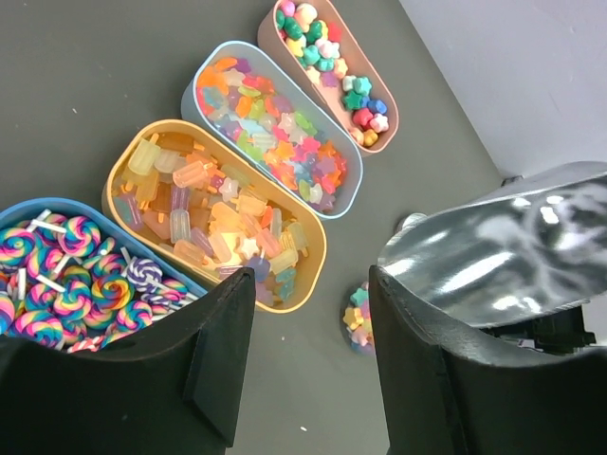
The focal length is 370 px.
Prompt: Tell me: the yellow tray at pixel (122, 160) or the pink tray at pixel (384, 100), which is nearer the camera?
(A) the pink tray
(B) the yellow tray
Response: (B)

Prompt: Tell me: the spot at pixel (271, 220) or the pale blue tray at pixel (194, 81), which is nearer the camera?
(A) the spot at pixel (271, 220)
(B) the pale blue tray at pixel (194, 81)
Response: (B)

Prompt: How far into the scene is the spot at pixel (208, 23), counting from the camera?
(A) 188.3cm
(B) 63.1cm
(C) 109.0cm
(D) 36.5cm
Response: (D)

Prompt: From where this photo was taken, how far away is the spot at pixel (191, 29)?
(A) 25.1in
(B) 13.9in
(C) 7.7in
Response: (B)

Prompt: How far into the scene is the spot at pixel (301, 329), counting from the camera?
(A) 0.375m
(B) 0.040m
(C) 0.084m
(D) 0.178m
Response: (A)

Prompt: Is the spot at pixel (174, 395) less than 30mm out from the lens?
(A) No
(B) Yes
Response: (A)

